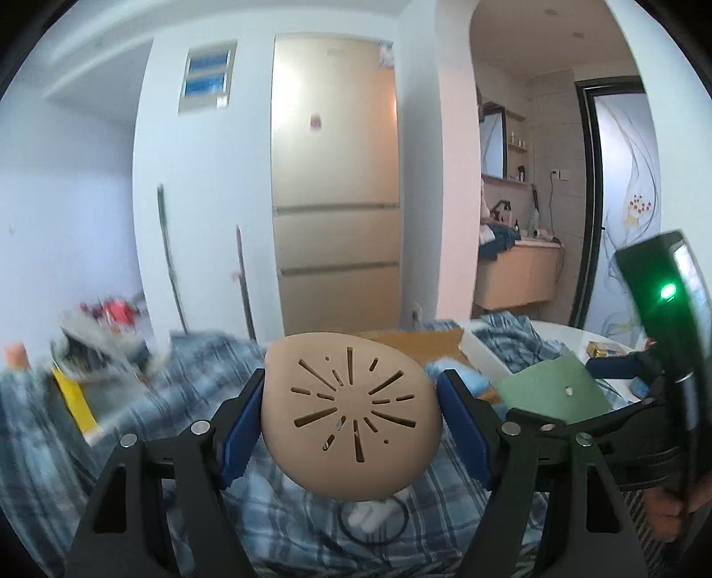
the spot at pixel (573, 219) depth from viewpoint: 147.4 cm.
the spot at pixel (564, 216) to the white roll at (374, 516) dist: 222.3 cm.
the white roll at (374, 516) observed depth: 16.5 cm.
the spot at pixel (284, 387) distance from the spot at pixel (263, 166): 153.4 cm.
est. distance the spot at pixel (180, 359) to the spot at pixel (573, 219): 227.8 cm.
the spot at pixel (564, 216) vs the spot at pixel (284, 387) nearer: The spot at pixel (284, 387).
